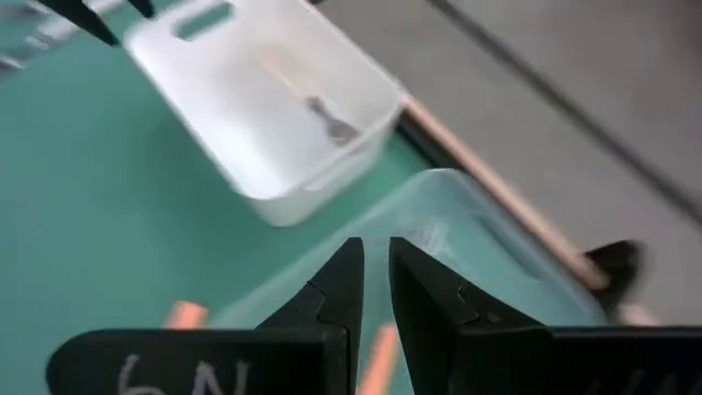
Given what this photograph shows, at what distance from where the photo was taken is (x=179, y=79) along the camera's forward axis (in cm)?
32.5

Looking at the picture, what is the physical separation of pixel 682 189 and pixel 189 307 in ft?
4.70

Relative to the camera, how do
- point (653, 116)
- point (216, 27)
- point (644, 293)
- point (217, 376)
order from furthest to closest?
point (653, 116), point (644, 293), point (216, 27), point (217, 376)

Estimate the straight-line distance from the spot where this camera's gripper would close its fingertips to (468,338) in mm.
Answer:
53

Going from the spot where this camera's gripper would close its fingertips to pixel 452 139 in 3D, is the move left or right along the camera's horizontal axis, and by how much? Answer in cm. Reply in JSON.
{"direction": "right", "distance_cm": 8.4}

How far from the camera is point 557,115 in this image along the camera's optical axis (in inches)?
47.56

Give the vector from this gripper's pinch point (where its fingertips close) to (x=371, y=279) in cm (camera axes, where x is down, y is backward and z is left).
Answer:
(4.9, -17.7, -0.7)

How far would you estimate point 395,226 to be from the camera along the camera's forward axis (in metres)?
0.30

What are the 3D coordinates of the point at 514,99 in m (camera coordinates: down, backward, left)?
(-0.333, -1.238, -0.578)

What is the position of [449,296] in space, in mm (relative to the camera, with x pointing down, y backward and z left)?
(20, -69, -19)

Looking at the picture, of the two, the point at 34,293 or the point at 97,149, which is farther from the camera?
the point at 97,149

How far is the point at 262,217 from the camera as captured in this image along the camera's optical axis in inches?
12.05

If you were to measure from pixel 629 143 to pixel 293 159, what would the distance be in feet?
4.23

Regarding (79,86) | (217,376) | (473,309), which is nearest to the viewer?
(217,376)

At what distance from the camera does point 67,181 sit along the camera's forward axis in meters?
0.31

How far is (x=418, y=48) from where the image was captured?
1.34 m

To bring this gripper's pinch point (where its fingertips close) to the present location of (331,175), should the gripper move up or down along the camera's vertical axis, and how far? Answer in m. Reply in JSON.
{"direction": "up", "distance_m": 0.033}

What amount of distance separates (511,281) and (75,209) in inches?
14.68

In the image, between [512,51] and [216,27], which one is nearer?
[216,27]

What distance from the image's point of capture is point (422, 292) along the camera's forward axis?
7.5 cm

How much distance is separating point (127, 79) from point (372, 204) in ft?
0.92

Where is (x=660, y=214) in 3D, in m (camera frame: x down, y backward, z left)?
(0.060, -1.073, -0.947)

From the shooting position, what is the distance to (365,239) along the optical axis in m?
0.30

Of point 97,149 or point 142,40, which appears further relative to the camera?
point 97,149

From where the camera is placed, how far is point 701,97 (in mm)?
1236

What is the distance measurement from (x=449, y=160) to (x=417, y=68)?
1.08 meters

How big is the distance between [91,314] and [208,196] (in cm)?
12.4
